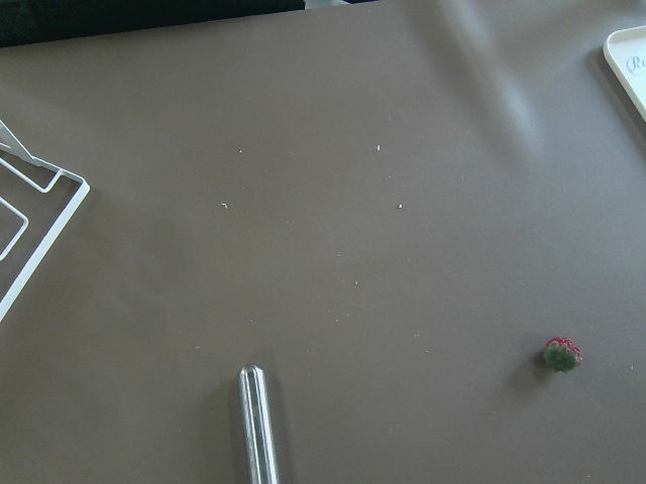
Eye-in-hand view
Operator: Looking at this photo, what's the depth of pixel (552, 209) (centimetres)? No need to be exact.
Robot: 51
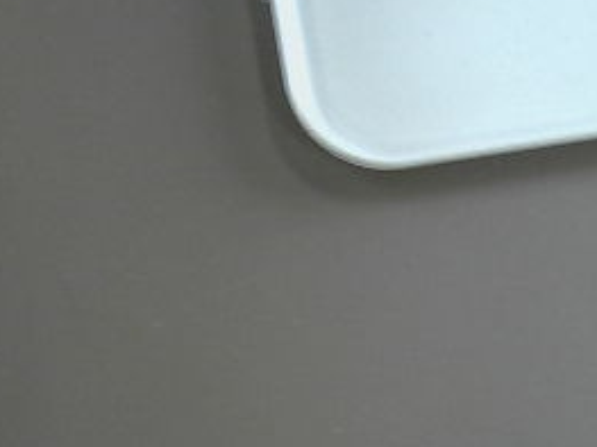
Operator: Looking at this photo, what's the depth of pixel (244, 289) (centimetres)? No need to be exact.
Robot: 36
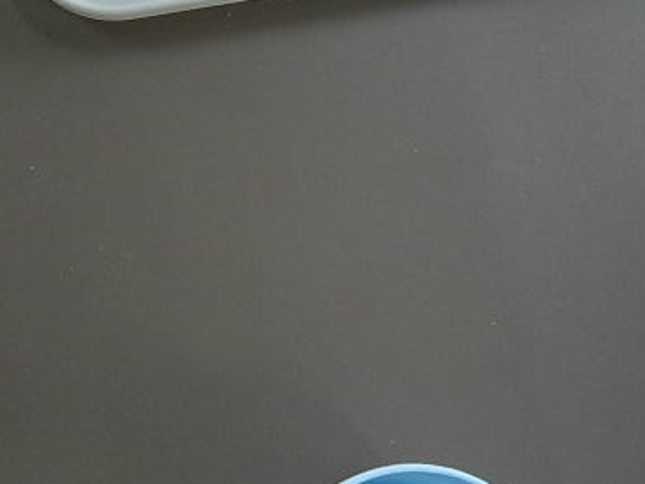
Operator: Looking at this photo, what's the depth of pixel (368, 389) (centimetres)? No need to be exact.
Robot: 29
